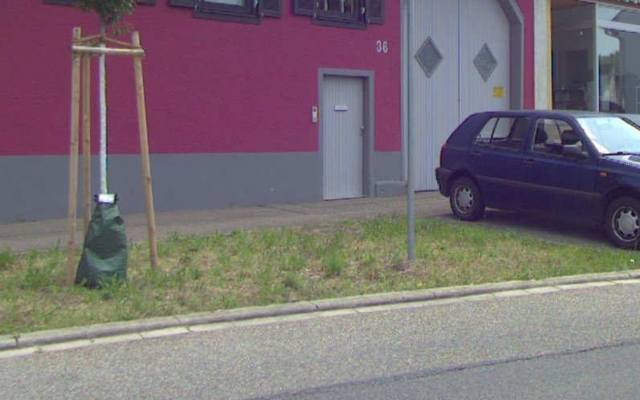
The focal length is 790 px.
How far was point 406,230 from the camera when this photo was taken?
8.82m

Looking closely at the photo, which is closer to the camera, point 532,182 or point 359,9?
point 532,182

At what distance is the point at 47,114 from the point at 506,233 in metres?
5.78

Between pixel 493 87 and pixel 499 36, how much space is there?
1.00 metres

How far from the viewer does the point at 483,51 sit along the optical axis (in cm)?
1511

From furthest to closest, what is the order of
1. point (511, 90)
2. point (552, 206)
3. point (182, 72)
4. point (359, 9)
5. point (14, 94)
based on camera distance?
point (511, 90) > point (359, 9) > point (182, 72) > point (14, 94) > point (552, 206)

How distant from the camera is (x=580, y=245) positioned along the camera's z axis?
26.4 ft

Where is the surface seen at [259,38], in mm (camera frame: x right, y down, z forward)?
(-896, -2327, 11752)

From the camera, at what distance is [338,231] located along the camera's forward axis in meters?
8.59

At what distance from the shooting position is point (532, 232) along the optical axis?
28.7 feet

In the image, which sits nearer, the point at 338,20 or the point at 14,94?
the point at 14,94

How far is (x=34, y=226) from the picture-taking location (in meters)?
8.92

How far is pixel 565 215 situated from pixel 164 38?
585 cm

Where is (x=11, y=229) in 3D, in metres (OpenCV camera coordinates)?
(-3.26, 0.28, 8.64)

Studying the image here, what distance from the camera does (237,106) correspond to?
1163 cm

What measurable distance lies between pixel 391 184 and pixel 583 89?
6561mm

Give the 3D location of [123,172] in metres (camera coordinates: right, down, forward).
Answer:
(-2.61, -0.36, 10.71)

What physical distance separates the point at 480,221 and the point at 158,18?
507cm

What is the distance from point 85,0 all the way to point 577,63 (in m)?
14.7

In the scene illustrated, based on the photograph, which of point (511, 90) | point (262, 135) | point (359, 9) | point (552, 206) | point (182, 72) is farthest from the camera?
point (511, 90)

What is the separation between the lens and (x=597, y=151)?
28.4 feet

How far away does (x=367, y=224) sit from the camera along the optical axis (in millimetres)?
9143
